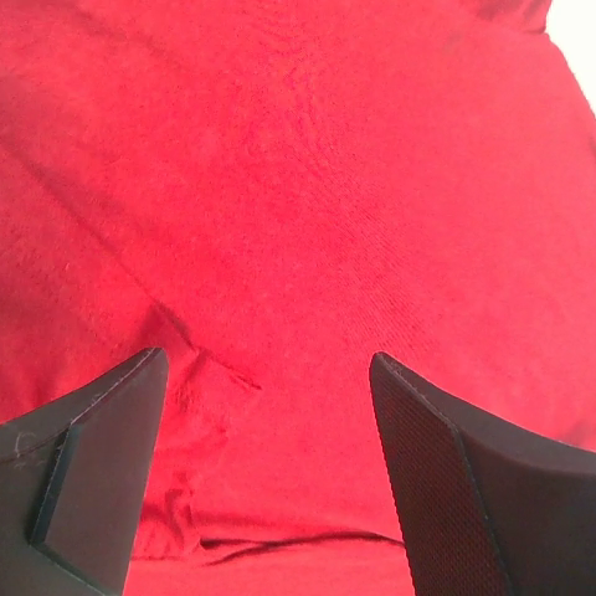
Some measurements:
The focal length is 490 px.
distance from fingertips to the red cloth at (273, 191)? Roughly is fine. Answer: 7 cm
